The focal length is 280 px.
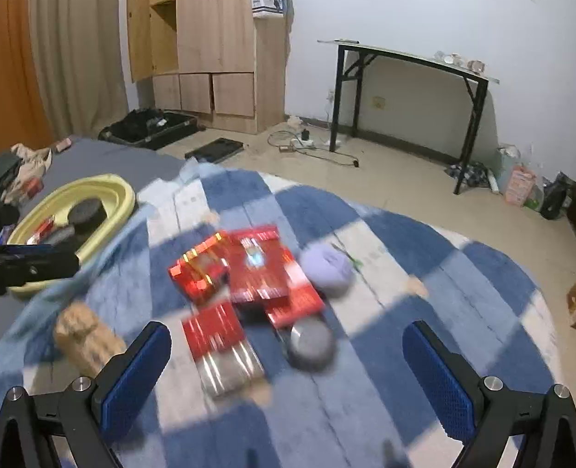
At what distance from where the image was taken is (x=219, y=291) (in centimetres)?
32.4

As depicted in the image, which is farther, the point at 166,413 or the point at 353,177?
the point at 353,177

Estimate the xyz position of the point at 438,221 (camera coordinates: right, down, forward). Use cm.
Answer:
(77.0, -7.2, 134.9)

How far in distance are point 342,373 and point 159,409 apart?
184mm

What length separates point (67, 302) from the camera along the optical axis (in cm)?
31.9

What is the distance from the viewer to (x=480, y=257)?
0.354 m

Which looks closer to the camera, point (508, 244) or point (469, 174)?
point (508, 244)

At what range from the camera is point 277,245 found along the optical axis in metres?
0.320

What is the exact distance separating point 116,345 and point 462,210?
1684 millimetres

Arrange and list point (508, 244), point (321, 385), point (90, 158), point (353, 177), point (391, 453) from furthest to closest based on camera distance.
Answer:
point (353, 177) > point (508, 244) > point (90, 158) > point (321, 385) > point (391, 453)

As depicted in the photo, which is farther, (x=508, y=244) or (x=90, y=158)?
(x=508, y=244)

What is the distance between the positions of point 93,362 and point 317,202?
0.401m

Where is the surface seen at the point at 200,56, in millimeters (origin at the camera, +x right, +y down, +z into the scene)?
(-645, -1349, 1829)

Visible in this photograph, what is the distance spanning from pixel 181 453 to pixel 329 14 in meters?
2.368

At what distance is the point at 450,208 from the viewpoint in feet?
4.735

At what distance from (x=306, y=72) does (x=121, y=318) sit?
2.228m

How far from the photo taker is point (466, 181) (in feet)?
5.481

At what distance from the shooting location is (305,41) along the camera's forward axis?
1874 millimetres

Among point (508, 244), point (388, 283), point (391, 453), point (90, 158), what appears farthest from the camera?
point (508, 244)

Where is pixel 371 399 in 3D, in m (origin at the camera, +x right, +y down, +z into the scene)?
(0.077, 0.150, 0.226)

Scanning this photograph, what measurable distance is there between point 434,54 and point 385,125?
0.692 metres

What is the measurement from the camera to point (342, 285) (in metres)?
0.314

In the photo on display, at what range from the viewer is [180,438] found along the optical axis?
0.666 feet
